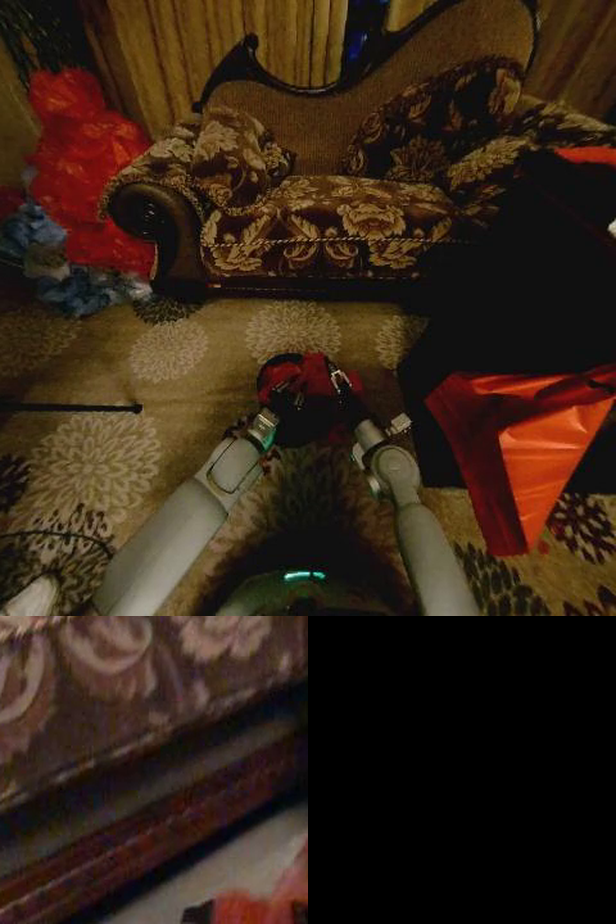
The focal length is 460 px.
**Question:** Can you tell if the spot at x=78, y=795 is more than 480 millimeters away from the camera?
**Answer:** yep

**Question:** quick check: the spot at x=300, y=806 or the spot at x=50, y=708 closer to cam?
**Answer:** the spot at x=50, y=708

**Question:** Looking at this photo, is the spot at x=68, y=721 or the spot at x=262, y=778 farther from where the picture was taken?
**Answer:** the spot at x=262, y=778

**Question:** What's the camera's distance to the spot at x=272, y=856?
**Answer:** about 922 millimeters

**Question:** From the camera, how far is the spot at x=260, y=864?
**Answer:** about 912 millimeters

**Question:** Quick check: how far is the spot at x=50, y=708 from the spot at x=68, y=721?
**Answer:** about 27 millimeters

